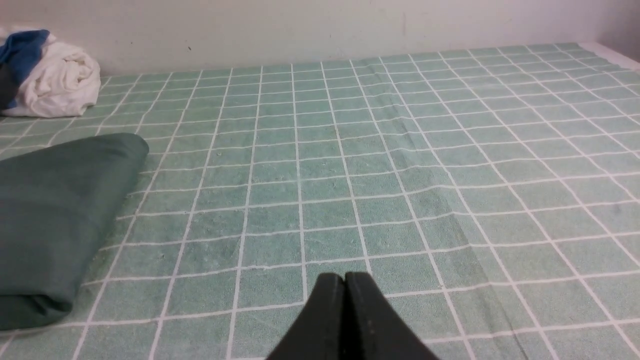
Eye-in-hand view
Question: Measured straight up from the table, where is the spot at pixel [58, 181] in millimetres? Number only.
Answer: 38

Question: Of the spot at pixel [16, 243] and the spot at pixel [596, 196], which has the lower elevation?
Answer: spot at pixel [596, 196]

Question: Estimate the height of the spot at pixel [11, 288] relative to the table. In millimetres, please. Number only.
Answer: 38

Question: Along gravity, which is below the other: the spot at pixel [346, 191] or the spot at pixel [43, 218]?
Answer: spot at pixel [346, 191]

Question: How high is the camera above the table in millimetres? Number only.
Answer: 238

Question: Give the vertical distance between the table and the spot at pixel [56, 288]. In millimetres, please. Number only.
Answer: 29

